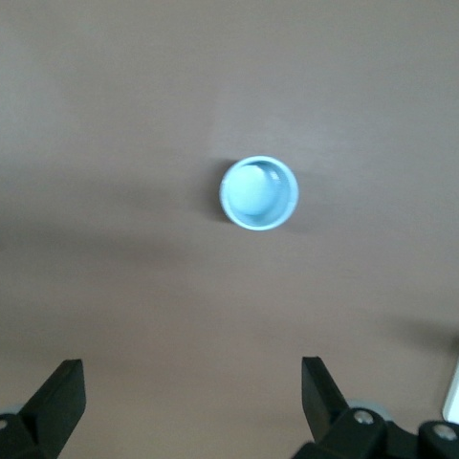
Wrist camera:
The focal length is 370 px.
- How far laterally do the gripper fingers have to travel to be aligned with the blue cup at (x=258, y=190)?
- Right 7.3 centimeters
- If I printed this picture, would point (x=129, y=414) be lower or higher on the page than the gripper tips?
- Lower
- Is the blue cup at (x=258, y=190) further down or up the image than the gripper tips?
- Up
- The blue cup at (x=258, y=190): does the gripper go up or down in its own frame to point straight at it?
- Up
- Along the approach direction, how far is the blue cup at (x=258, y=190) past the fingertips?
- 37.6 centimeters
